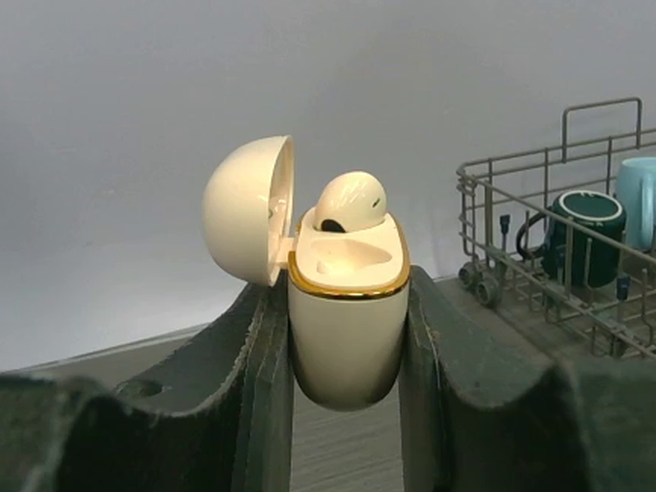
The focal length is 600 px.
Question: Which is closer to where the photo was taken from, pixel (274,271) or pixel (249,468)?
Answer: Pixel (249,468).

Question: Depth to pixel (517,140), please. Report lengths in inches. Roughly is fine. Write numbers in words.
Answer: Thirty-one inches.

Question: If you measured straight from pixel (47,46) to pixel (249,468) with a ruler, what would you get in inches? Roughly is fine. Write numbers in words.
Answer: Twenty-six inches.

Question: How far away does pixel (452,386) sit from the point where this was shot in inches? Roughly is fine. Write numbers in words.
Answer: Three inches.

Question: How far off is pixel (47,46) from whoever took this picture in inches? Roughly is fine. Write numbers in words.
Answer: Twenty-four inches.

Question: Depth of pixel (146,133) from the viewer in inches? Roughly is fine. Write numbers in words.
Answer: Twenty-six inches.

